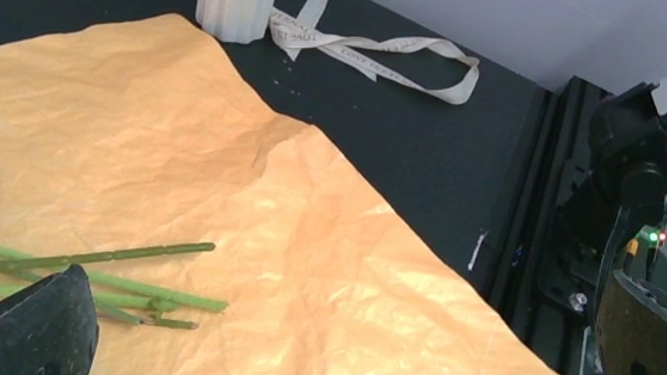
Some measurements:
<question>Need the left-right offset of the orange paper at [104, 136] wrt the fingertips. (in cm) Digits only. Use signs: + is right.</question>
<answer>-20.3</answer>
<question>How much approach distance remains between the fingertips and the orange paper, in cm? Digits only.</question>
<answer>32.5</answer>
